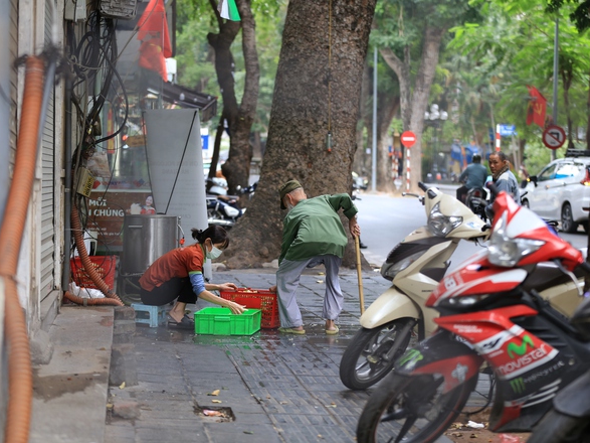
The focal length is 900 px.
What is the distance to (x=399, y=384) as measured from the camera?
402 centimetres

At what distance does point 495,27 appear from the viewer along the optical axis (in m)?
29.9

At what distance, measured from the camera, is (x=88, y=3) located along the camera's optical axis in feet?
31.7

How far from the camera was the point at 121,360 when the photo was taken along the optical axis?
620 cm

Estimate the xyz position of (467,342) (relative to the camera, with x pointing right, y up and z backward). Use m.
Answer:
(0.75, -0.53, -3.93)

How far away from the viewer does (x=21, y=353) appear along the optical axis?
11.5 feet

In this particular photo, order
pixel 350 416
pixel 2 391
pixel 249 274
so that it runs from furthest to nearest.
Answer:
pixel 249 274
pixel 350 416
pixel 2 391

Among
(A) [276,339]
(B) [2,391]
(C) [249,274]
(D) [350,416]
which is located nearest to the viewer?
(B) [2,391]

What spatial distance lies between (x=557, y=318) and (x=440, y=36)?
35691mm

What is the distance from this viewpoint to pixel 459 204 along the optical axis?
5832mm

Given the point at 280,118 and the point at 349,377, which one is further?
the point at 280,118

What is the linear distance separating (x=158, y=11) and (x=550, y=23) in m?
17.8

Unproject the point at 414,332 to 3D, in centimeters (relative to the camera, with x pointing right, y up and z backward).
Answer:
(83, -77, -624)

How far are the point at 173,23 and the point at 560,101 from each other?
16.2 meters

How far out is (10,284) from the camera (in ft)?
11.9

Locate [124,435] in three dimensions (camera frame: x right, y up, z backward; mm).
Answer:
(-885, -1106, -4671)

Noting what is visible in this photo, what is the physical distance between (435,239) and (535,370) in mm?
2042

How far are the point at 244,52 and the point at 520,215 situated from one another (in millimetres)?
17720

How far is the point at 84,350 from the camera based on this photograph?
592 cm

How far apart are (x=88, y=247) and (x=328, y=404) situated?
20.1 feet

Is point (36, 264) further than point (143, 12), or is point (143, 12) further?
point (143, 12)

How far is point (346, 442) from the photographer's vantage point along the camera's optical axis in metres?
4.83

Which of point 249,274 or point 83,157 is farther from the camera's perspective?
point 249,274
